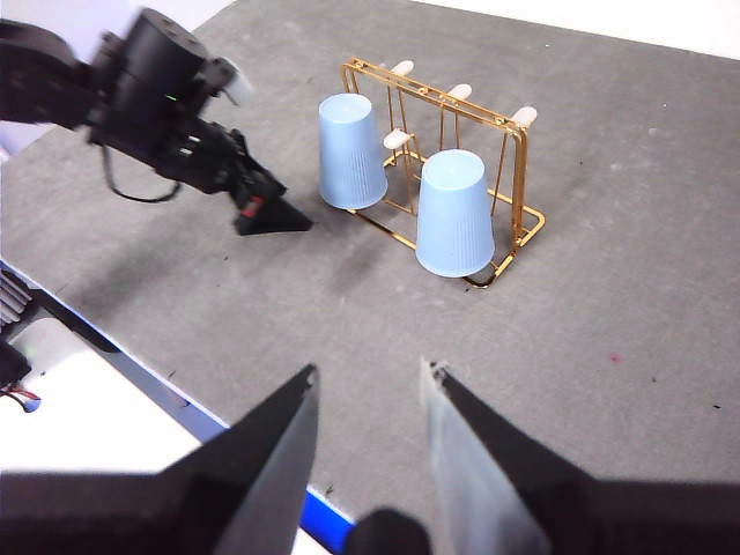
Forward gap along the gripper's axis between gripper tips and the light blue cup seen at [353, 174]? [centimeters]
43.8
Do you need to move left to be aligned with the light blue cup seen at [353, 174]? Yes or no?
Yes.
